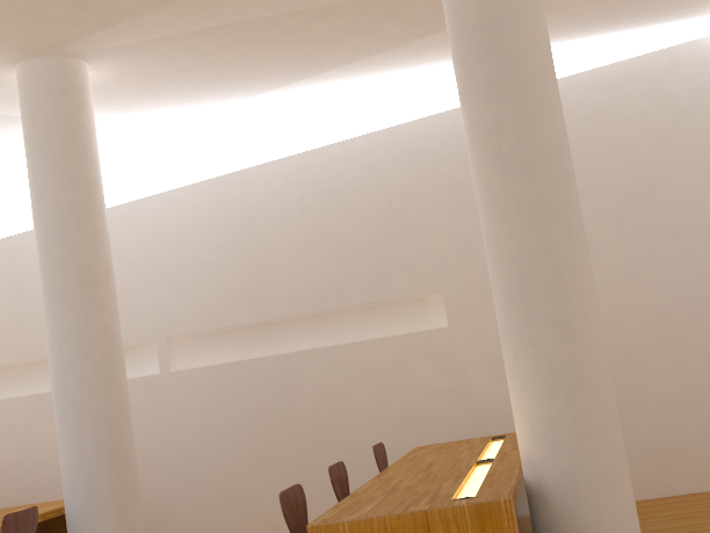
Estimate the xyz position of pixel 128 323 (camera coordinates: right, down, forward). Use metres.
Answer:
(-1.72, 0.43, 7.86)

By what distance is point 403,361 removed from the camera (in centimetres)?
745

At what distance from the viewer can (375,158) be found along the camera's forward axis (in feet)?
25.0

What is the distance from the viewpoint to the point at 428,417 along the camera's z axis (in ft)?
24.2

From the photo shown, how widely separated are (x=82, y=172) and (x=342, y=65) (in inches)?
76.1

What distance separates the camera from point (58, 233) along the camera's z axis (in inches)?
235

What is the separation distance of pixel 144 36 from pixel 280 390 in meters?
2.86

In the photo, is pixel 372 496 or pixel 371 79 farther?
pixel 371 79

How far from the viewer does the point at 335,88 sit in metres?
7.55

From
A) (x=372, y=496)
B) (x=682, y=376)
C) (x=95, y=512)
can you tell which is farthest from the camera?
(x=682, y=376)

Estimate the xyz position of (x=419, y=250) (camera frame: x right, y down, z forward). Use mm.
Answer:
(470, -119, 7492)

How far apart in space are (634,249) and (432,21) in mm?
2226

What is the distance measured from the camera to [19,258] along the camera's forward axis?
807cm

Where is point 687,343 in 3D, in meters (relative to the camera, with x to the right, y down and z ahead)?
(2.30, 0.53, 7.09)

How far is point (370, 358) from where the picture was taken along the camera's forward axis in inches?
295

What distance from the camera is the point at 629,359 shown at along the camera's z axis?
23.5ft

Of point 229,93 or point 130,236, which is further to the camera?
point 130,236

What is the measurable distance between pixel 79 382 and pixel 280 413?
80.1 inches

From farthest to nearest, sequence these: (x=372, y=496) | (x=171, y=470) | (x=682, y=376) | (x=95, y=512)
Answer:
(x=171, y=470) → (x=682, y=376) → (x=95, y=512) → (x=372, y=496)

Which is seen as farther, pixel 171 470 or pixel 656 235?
pixel 171 470

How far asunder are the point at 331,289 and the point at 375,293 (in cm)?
33

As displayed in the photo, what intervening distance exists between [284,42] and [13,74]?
169 cm

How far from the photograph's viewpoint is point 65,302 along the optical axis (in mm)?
5922
